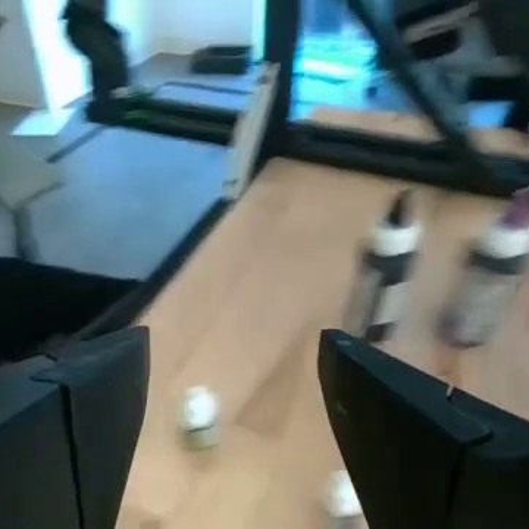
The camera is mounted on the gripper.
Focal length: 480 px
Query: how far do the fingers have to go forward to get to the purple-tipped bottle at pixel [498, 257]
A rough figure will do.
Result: 18 cm.
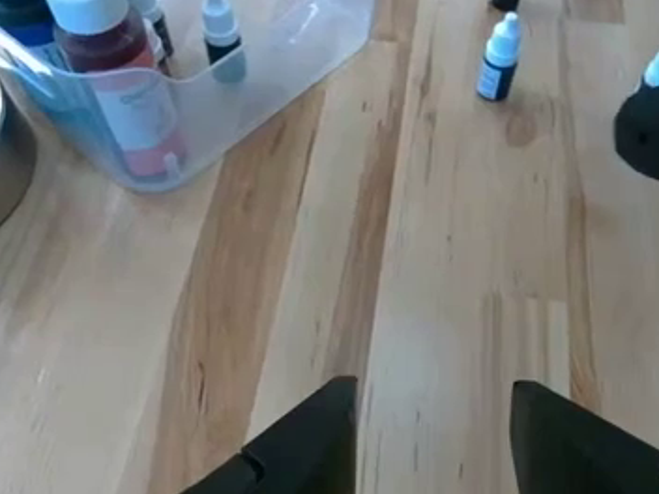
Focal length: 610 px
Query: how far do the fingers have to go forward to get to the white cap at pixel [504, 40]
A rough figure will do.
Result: 25 cm.
